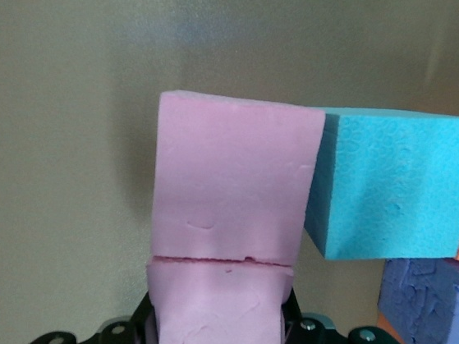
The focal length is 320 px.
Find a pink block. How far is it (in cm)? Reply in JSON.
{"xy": [236, 158], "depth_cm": 11.2}
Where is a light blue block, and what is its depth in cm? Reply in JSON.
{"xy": [394, 173], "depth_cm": 12.1}
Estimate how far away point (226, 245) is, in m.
0.122
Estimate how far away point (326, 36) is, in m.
0.166
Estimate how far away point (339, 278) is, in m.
0.206
